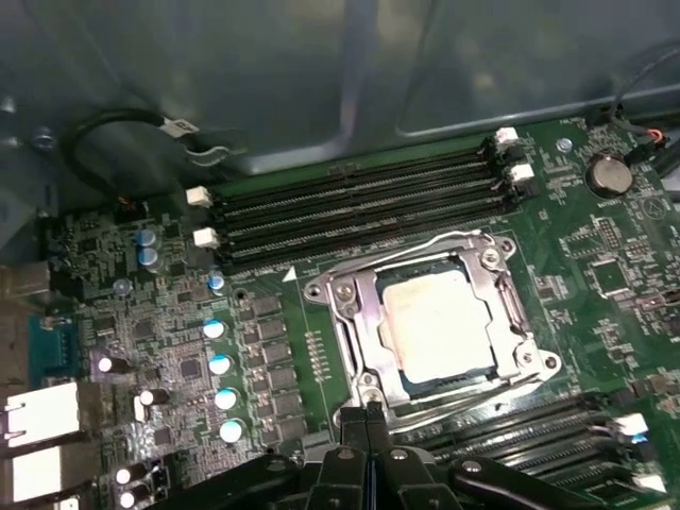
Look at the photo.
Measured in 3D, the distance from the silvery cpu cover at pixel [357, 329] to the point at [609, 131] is 7.0 inches.
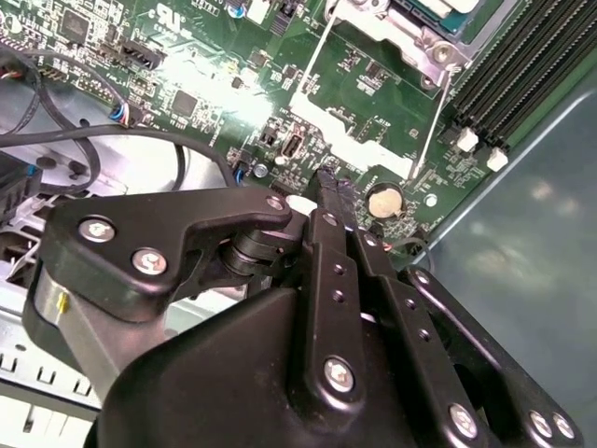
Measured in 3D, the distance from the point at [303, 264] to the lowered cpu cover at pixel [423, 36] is 5.1 inches.
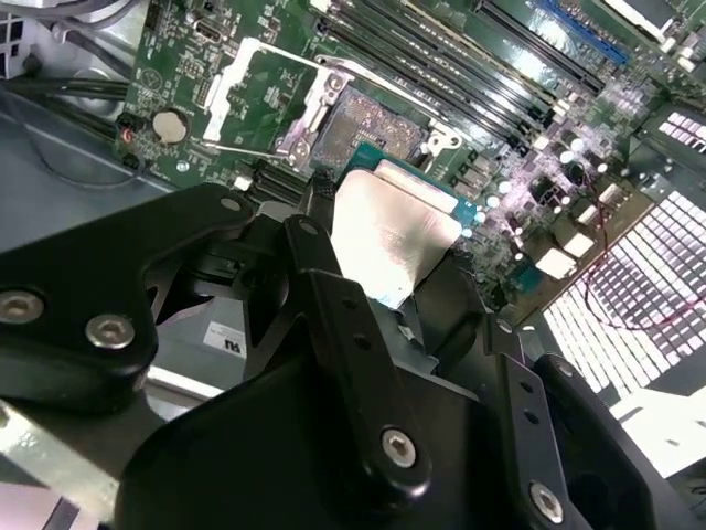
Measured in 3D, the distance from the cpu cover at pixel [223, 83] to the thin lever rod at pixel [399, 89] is 4.0 inches.
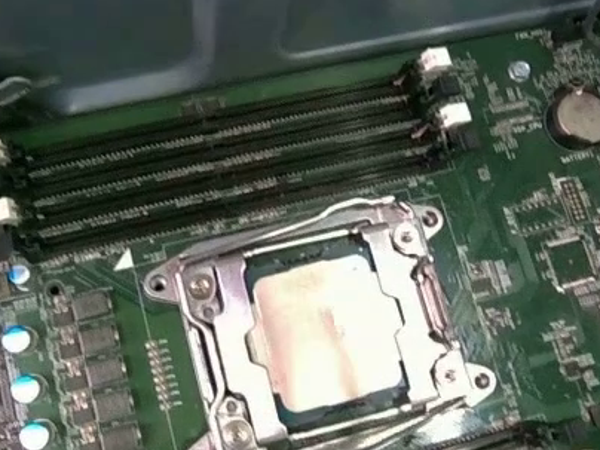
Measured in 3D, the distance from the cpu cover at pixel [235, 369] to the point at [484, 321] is 3.4 inches.
